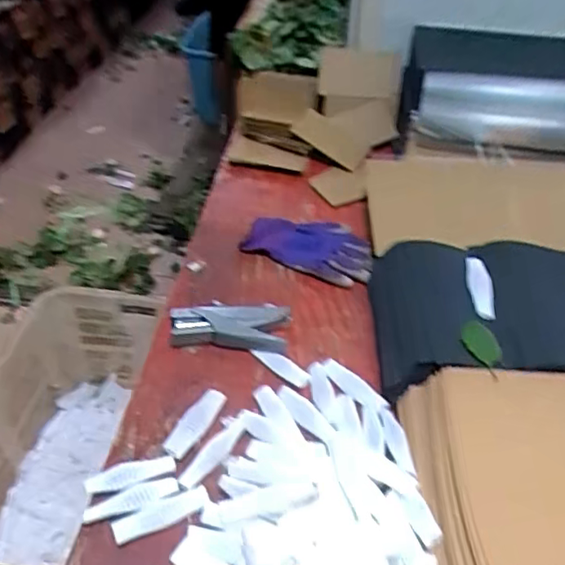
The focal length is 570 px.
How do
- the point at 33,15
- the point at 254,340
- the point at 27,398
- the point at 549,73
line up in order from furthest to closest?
the point at 33,15
the point at 27,398
the point at 549,73
the point at 254,340

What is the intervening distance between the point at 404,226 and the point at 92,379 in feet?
3.383

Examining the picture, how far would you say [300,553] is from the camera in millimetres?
493

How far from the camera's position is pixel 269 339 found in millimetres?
706

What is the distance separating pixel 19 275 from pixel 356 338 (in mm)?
1656

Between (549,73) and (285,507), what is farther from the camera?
(549,73)

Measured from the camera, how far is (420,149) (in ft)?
3.145

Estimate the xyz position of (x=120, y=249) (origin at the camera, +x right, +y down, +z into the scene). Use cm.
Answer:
(-59.1, -12.0, 208.3)

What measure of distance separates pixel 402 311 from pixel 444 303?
52 mm

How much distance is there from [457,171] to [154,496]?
73.2 centimetres

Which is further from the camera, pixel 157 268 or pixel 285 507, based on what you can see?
pixel 157 268

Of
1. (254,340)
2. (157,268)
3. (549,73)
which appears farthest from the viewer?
(157,268)

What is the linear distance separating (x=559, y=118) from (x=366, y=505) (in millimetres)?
746

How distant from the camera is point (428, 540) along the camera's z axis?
50.3 cm

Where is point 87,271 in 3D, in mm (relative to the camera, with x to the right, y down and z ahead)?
(-694, -39, 2038)

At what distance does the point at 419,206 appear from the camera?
1.043 m

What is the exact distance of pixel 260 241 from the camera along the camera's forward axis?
0.852 m

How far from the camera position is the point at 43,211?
93.48 inches

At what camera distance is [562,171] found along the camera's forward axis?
0.998 meters

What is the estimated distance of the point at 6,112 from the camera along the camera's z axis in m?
2.603

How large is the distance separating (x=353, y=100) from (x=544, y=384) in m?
0.722

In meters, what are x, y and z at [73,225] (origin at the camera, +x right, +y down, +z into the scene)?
(-0.812, -0.220, 2.218)

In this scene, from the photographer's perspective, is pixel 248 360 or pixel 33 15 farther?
pixel 33 15
